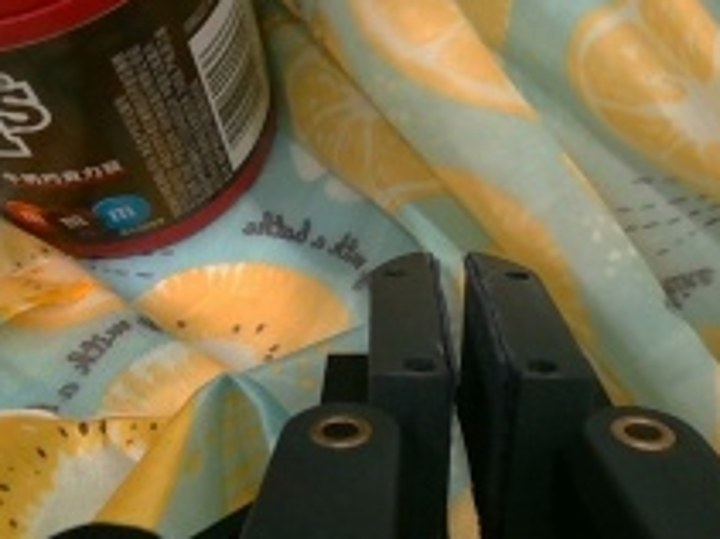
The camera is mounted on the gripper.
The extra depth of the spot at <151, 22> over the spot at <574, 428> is 35 mm.
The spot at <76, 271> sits 142 mm from the camera.
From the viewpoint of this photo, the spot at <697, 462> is 63 mm away.
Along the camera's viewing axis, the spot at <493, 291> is 89 mm out.
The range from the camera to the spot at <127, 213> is 136 mm.
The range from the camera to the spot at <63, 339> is 125 mm.
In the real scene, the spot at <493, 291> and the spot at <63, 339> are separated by 75 mm, point to point.
